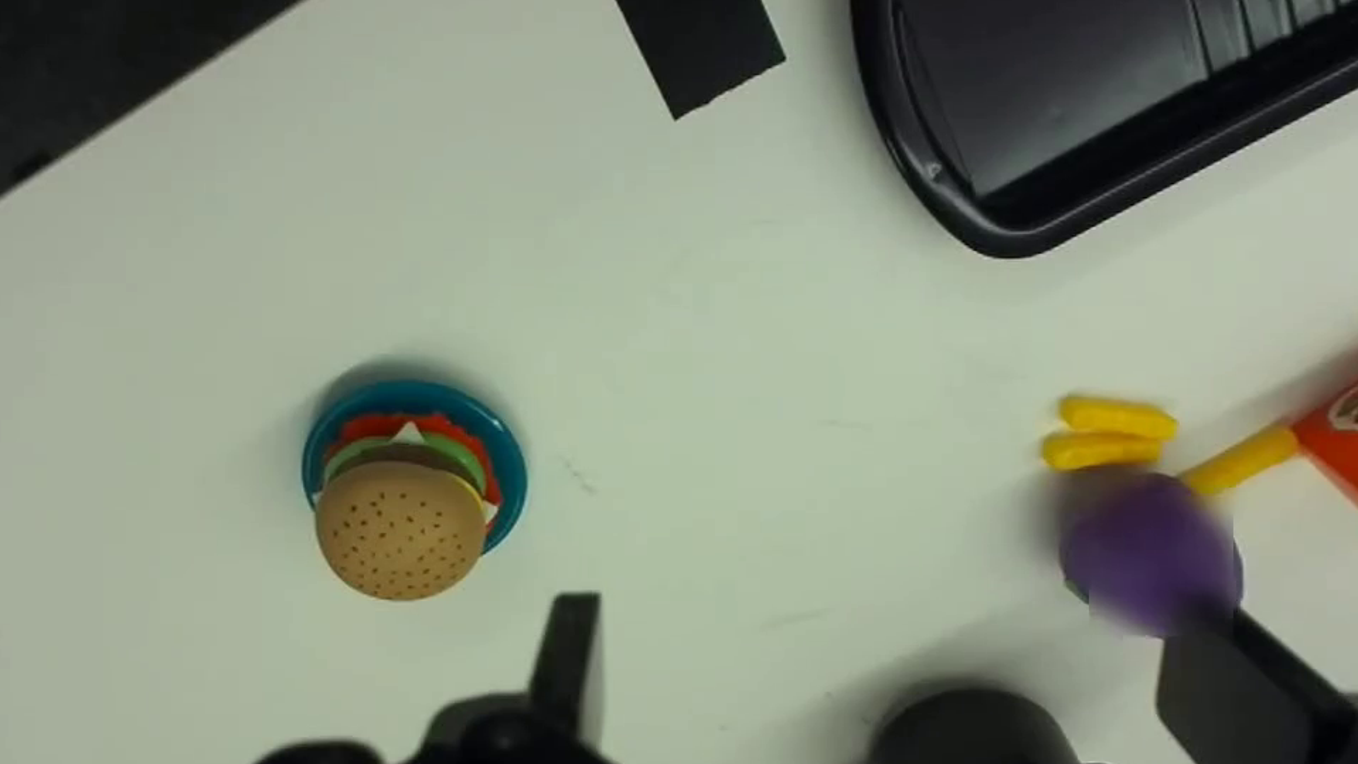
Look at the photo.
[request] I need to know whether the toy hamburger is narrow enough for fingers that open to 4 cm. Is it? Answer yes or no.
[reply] No.
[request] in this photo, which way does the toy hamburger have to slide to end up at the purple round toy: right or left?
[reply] Right.
